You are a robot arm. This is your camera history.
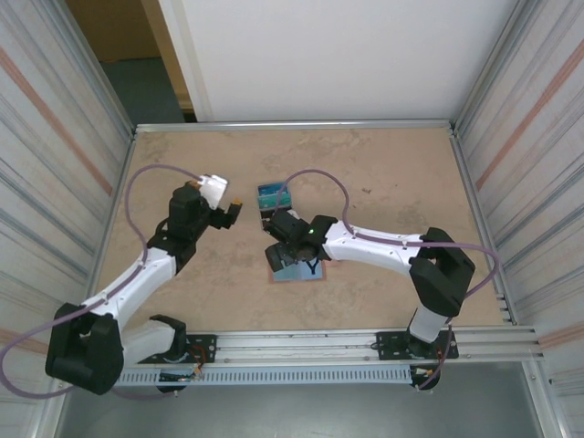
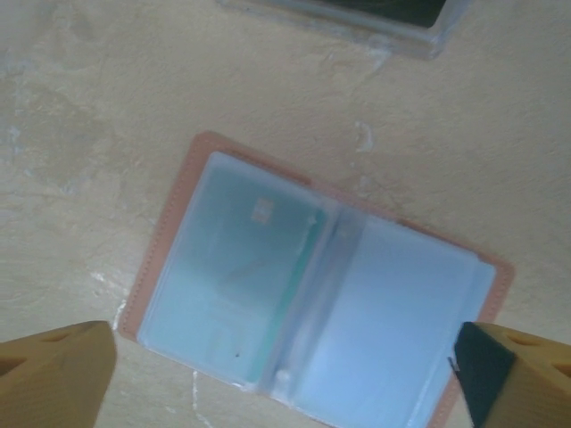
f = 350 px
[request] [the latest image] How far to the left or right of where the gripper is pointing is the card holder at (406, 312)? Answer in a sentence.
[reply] The left/right displacement of the card holder at (406, 312) relative to the tool tip is 5.4 cm right.
